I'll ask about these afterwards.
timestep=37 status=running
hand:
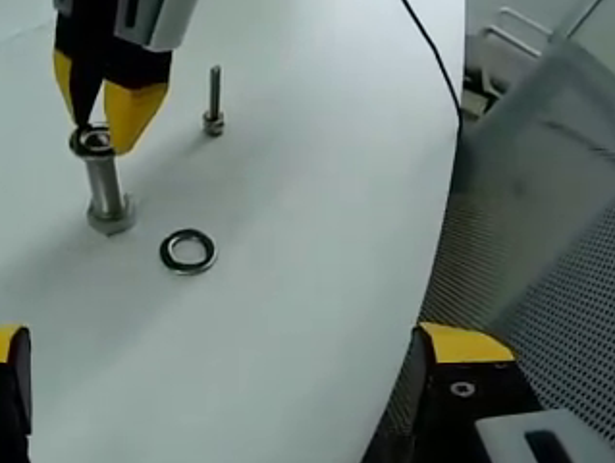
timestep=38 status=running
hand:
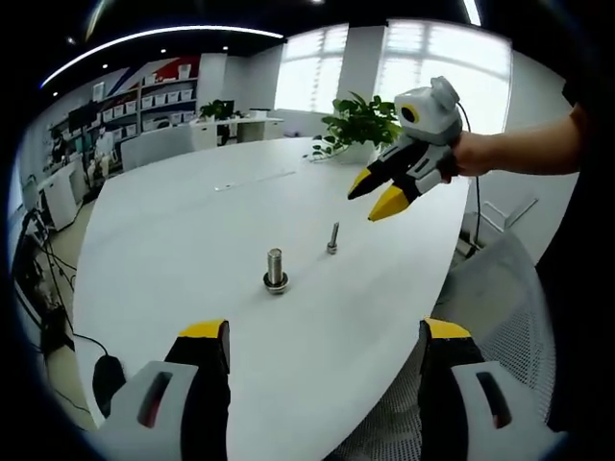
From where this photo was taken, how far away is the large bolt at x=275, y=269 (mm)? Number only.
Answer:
257
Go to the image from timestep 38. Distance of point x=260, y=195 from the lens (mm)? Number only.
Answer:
525
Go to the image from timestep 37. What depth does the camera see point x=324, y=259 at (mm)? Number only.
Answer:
274
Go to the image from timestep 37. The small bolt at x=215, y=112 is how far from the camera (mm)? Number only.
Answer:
328
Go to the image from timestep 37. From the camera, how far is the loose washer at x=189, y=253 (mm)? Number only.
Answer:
252
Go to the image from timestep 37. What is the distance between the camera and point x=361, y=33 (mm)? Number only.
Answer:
589
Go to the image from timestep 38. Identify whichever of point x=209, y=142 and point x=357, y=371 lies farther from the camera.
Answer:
point x=209, y=142
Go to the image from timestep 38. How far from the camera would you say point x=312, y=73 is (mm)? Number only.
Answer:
2783
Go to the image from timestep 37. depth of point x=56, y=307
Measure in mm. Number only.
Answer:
202
